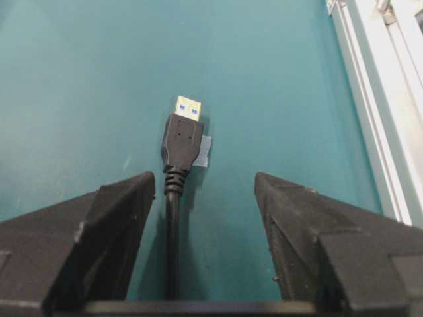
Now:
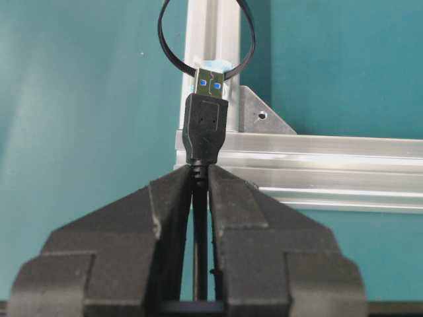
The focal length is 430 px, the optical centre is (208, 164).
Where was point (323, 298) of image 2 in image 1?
moved
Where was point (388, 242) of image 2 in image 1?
out of view
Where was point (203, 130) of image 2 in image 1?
moved
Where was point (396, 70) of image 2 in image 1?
out of view
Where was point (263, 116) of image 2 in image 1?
out of view
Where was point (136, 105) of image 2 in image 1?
out of view
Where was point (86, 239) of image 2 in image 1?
on the gripper
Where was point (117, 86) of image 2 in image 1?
out of view
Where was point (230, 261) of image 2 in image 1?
on the gripper
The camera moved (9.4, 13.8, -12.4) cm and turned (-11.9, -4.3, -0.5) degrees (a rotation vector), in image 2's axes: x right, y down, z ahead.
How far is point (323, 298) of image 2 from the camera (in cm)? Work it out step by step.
In image 1: it moved, so can't triangulate
Estimated depth ≈ 6.5 cm
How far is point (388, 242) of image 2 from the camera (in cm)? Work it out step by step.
In image 1: out of view, so can't triangulate
Estimated depth ≈ 21.5 cm
